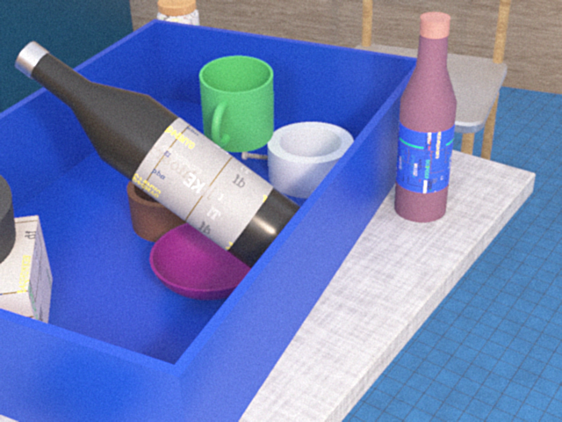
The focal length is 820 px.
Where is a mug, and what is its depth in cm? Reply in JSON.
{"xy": [237, 111], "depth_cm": 94.0}
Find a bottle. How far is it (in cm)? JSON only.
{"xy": [169, 159], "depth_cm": 73.9}
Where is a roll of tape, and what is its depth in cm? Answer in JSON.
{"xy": [305, 144], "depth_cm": 103.5}
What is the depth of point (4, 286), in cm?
71.6
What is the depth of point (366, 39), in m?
2.366
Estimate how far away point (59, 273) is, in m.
0.862
